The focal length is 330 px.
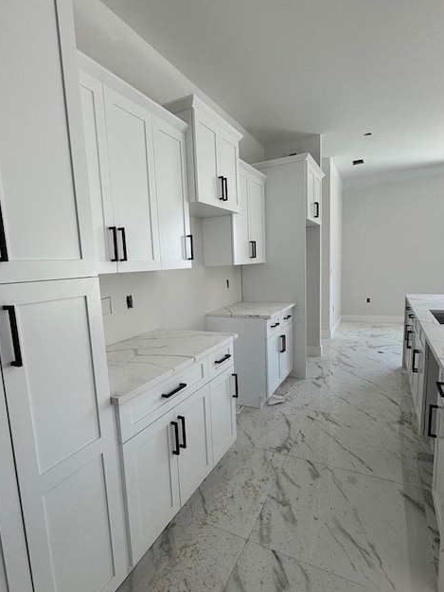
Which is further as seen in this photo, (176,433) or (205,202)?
(205,202)

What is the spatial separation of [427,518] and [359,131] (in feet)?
14.2

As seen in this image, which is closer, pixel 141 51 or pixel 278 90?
pixel 141 51

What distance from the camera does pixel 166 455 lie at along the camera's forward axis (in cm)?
160

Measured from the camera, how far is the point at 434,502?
1864 millimetres

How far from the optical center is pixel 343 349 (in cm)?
531

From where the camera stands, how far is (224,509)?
1.89 meters

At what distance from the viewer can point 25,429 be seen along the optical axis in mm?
943

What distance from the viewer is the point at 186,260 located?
224 cm

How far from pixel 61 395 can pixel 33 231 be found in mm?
543

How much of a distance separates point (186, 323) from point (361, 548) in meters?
1.91

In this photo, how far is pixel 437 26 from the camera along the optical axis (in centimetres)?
259

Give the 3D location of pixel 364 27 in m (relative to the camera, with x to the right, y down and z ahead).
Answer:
(0.99, -1.89, 2.51)

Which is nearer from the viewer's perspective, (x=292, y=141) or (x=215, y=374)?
(x=215, y=374)

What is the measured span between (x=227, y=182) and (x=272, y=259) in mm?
1429

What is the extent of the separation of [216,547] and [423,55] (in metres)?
3.87

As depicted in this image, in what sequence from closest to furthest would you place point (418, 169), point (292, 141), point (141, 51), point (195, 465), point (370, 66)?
point (195, 465) → point (141, 51) → point (370, 66) → point (292, 141) → point (418, 169)

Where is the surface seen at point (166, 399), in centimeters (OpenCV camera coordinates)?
(-28, 51, 159)

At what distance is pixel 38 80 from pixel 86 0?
1.40 metres

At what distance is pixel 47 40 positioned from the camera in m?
1.06

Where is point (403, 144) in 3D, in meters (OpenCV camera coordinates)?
(2.67, -2.24, 5.25)

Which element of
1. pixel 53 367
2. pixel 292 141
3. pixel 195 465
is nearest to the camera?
pixel 53 367

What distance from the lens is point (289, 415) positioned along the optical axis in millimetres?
3063
